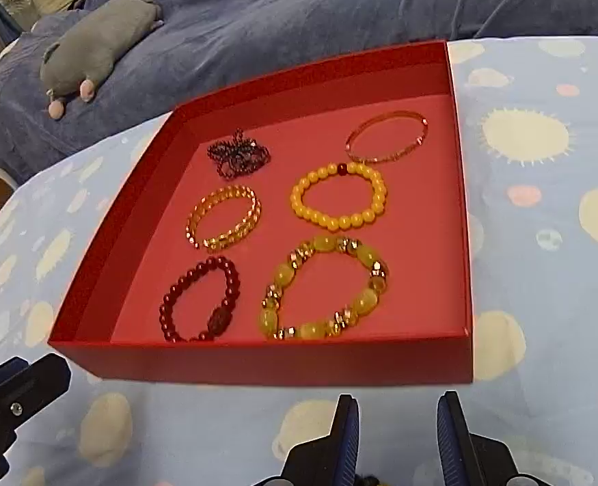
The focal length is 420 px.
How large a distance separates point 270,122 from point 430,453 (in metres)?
0.30

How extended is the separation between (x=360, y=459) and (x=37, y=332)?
317 mm

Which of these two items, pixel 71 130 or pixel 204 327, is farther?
pixel 71 130

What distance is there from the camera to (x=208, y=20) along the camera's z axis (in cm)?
99.1

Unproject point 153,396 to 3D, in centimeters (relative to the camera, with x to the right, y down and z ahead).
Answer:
(-9.1, 8.6, 23.1)

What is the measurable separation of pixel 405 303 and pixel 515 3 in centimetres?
72.8

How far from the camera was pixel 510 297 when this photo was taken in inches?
7.21

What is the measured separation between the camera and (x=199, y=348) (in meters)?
0.18

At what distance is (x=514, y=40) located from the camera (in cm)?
34.2

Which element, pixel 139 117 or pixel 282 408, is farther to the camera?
pixel 139 117

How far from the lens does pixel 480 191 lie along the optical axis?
23.3 cm

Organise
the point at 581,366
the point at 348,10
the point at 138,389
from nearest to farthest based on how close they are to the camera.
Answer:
the point at 581,366 → the point at 138,389 → the point at 348,10

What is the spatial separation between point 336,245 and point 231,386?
97 mm

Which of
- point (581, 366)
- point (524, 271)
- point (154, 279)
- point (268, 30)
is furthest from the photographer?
point (268, 30)

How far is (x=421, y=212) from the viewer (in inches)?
9.37

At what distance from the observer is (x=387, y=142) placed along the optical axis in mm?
292

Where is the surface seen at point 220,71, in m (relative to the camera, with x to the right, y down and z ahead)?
(-0.183, -0.369, 0.857)

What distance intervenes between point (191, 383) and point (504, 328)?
0.17 metres

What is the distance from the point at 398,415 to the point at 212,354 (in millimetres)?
86

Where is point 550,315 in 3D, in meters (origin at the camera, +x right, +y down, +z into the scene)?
(0.115, 0.032, 0.169)

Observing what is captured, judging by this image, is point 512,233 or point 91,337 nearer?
point 512,233

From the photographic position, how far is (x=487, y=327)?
0.585 ft

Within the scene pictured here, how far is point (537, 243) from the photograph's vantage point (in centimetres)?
19.6
